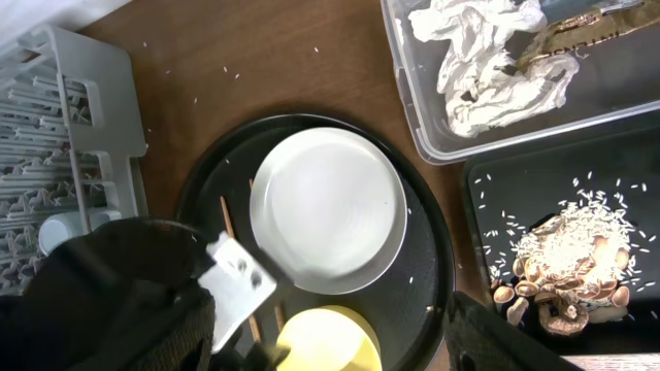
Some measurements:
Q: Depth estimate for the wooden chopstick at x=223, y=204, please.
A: approx. 0.437 m
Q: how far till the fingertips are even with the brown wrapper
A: approx. 0.237 m
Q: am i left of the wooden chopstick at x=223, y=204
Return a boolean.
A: false
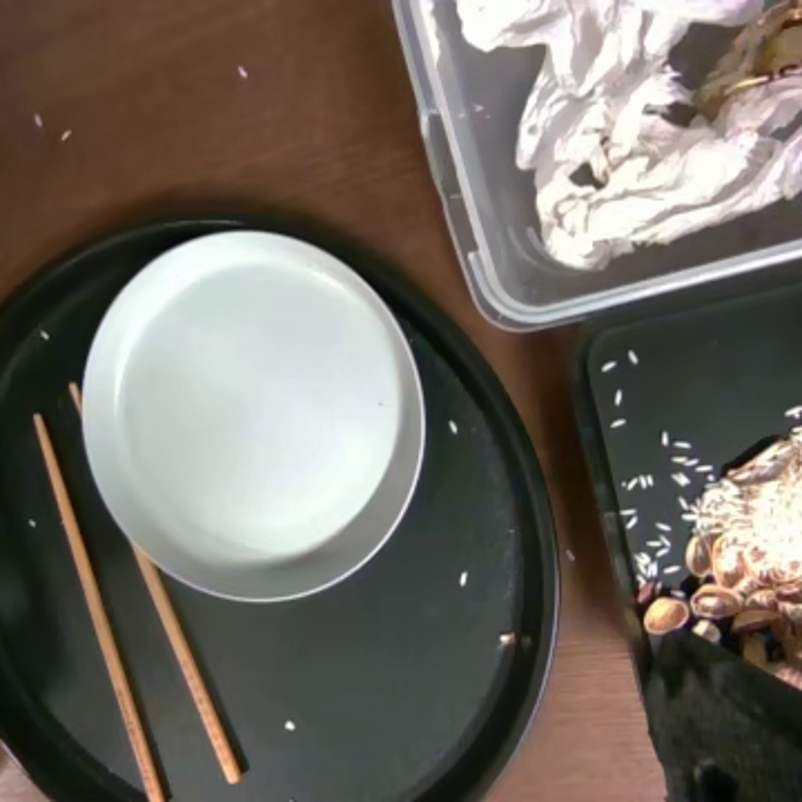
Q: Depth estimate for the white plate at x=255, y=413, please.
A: approx. 0.381 m
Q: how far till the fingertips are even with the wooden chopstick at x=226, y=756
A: approx. 0.209 m
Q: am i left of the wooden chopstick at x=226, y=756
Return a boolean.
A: false
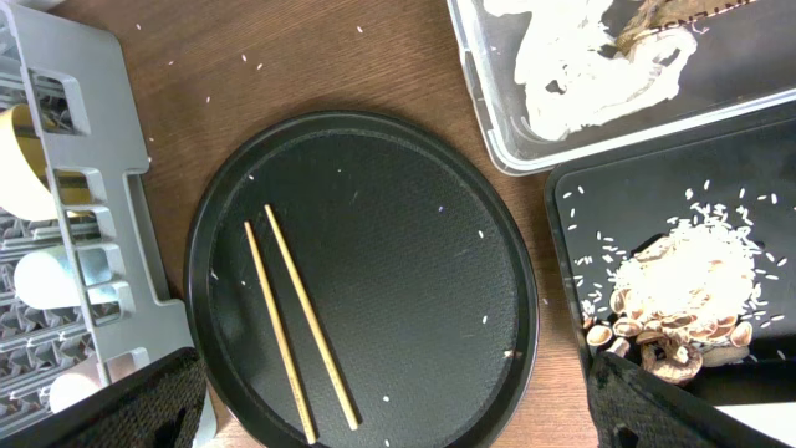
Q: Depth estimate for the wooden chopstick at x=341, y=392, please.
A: approx. 0.402 m
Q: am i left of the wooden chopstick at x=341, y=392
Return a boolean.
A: false
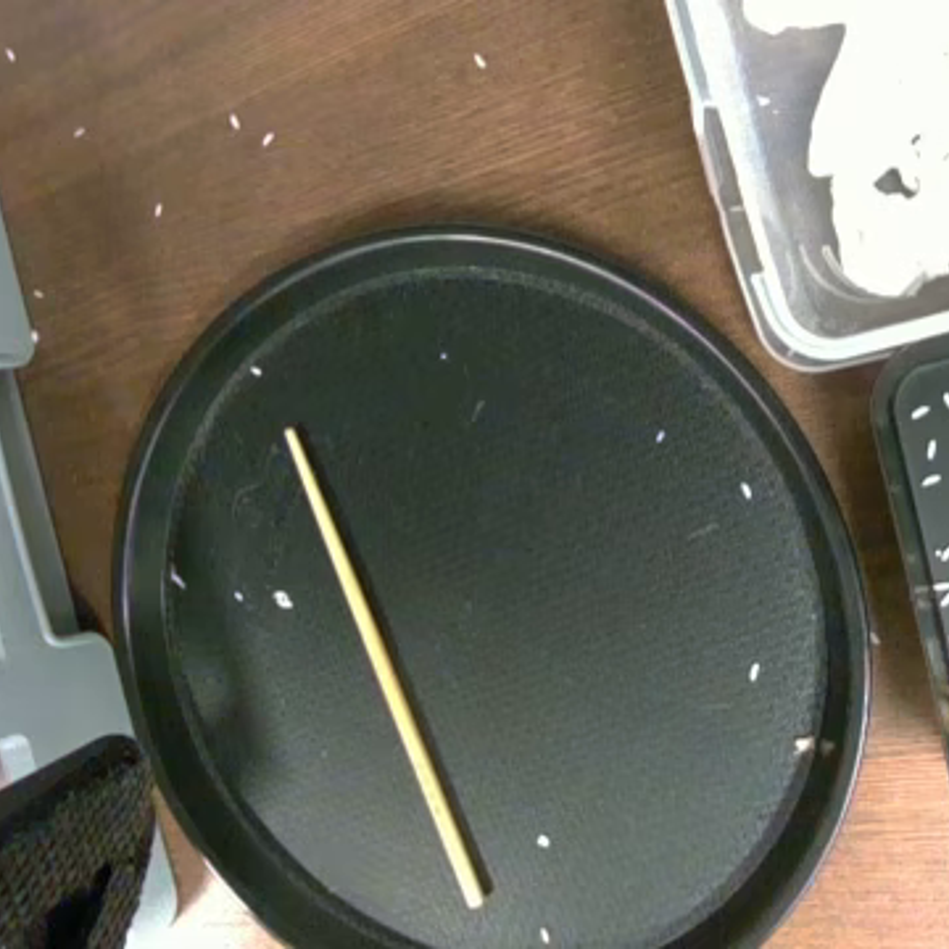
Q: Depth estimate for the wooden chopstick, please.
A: approx. 0.403 m
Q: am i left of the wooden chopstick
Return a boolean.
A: false
